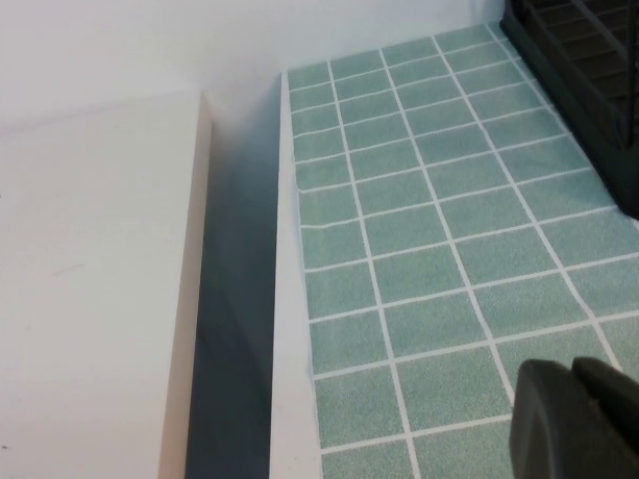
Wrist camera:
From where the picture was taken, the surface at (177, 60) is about 60.3 centimetres away.
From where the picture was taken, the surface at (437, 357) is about 35.1 centimetres away.
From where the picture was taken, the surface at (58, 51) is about 58.2 centimetres away.
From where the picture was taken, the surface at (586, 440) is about 8.4 centimetres away.
